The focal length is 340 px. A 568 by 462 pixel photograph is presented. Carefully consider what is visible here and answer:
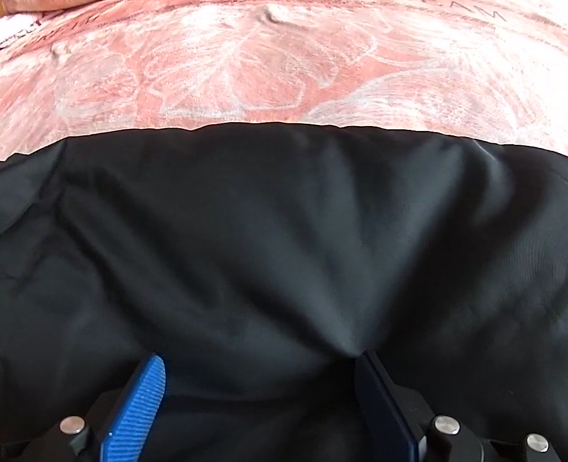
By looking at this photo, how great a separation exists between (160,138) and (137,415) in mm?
128

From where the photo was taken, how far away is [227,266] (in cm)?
12.4

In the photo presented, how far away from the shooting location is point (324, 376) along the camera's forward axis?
113 millimetres

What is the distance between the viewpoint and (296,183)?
135 mm

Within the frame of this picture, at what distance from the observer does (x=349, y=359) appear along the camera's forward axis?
11.5 cm

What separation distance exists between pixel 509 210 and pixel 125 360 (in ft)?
0.562

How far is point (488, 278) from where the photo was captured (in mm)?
113

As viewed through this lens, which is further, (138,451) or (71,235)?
(71,235)

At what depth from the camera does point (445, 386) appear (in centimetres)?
10.0

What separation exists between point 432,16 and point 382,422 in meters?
0.384

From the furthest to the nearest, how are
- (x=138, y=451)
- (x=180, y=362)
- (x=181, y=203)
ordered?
1. (x=181, y=203)
2. (x=180, y=362)
3. (x=138, y=451)

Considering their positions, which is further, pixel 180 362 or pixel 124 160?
pixel 124 160

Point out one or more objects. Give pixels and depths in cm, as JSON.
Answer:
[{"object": "pink bed", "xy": [313, 67], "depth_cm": 23.7}]

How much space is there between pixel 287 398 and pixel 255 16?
13.64 inches

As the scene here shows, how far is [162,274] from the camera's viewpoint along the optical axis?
0.125 meters

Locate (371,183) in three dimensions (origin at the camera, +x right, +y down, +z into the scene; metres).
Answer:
(0.036, -0.020, 0.135)

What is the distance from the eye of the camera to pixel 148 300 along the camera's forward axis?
121 mm

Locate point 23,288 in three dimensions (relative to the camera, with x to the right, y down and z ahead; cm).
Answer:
(-12.2, 2.3, 12.4)
